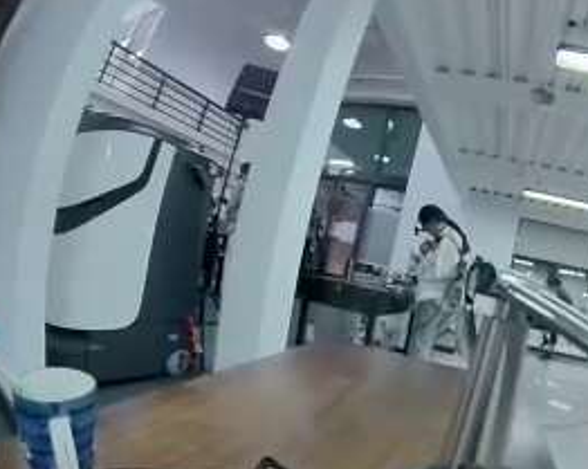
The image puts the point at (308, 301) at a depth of 200 cm.
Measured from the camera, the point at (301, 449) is 37 cm away.
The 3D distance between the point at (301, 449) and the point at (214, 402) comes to 17 cm.
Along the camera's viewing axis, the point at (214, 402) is 49 cm out.
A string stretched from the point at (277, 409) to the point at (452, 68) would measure 300 cm.
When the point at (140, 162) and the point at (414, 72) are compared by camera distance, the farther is the point at (414, 72).
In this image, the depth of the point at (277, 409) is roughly 48 cm.
